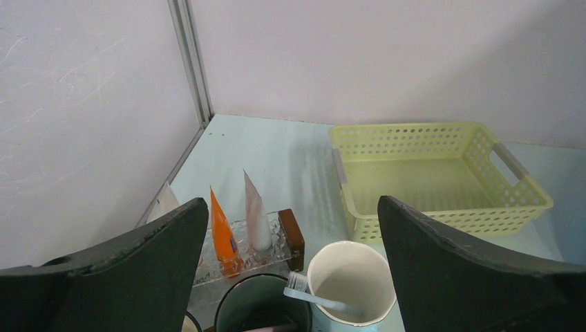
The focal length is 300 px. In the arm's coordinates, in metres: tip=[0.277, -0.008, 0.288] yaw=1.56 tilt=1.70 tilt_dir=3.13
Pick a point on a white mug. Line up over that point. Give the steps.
White mug: at (350, 277)
Spot straight below the gripper: (294, 288)
Error right in the image ≈ 0.057 m
Error up in the image ≈ 0.058 m
Image right, in the arm's axes = (cos(yaw), sin(yaw)) = (cos(1.56), sin(1.56)) = (0.011, 1.000)
Image up, in the arm's axes = (-sin(yaw), cos(yaw)) = (-1.000, 0.011)
Move = error right × image right + error up × image up = 0.057 × (0.011, 1.000) + 0.058 × (-1.000, 0.011) = (-0.057, 0.058) m
Target = tip + move = (0.277, -0.008) + (-0.057, 0.058) = (0.220, 0.050) m
Distance to move = √((-0.057)² + 0.058²) = 0.081 m
Lined up before the move (within 0.02 m)? 0.081 ≥ 0.02, so no
